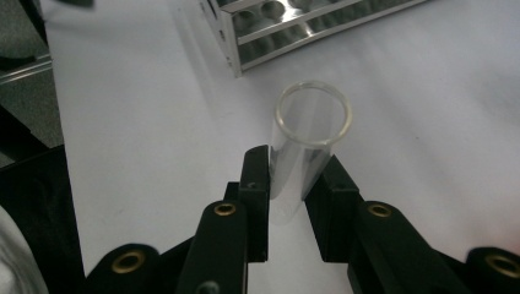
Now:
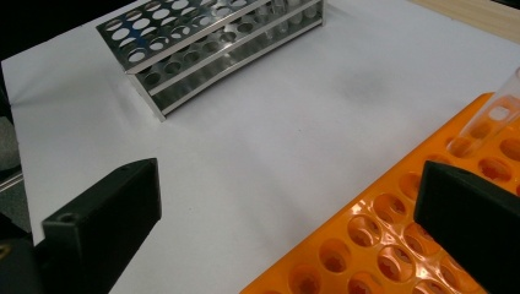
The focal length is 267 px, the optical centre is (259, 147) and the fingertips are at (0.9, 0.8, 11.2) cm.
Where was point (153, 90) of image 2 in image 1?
[245, 37]
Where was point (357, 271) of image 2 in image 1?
out of view
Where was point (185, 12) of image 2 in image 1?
out of view
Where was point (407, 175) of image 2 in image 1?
out of view
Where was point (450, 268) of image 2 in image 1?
out of view
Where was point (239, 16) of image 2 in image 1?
out of view
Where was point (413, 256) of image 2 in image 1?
out of view
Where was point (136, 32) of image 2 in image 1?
out of view
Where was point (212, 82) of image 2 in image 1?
[314, 39]
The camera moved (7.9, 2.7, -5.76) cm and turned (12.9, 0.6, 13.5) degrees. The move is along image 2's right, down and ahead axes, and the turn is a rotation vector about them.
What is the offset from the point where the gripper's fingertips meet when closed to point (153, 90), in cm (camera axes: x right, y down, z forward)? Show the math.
In image 1: (245, 37)
Lens distortion: small
Without the rotation = (245, 37) rotated by (-12.9, -0.6, -13.5) degrees = (226, 108)
Shift in x = 226 - 153 = 73 px
Pixels from centre = 226 - 259 = -33 px
Depth = (focal length * move right - pixels from centre * move ahead) / shift = (267 * 7.9 - (-33) * (-5.76)) / 73 = (2109.3 - 190.08) / 73 = 1919.22 / 73 = 26.3 cm
Right of the camera = (x - centre x) * depth / focal length = (153 - 259) * 26.3 / 267 = -10.4 cm
Down from the camera = (y - centre y) * depth / focal length = (90 - 147) * 26.3 / 267 = -5.6 cm
From the fingertips = (right, down, depth) - fingertips = (-10.4, -5.6, 26.3) - (0.9, 0.8, 11.2) = (-11.3, -6.4, 15.1) cm
Would closing now pinch that exact spot? no
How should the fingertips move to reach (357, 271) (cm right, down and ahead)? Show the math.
In image 1: out of view, so can't triangulate
Depth by eye ≈ 14.5 cm
Right of the camera = (x - centre x) * depth / focal length = (357 - 259) * 14.5 / 267 = 5.3 cm
Down from the camera = (y - centre y) * depth / focal length = (271 - 147) * 14.5 / 267 = 6.7 cm
From the fingertips = (right, down, depth) - fingertips = (5.3, 6.7, 14.5) - (0.9, 0.8, 11.2) = (4.4, 5.9, 3.3) cm
Would closing now pinch that exact spot? no
